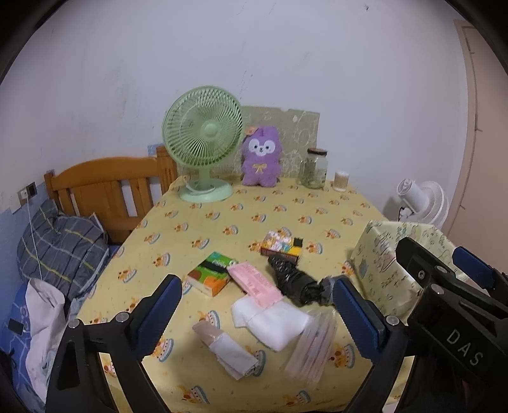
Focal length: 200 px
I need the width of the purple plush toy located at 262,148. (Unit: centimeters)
12.5 centimeters
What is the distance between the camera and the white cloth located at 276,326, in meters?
About 0.216 meters from the camera.
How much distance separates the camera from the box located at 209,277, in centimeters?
It's 28.0 centimeters away.
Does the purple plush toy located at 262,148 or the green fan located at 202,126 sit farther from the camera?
Probably the purple plush toy.
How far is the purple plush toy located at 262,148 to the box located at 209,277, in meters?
0.495 meters
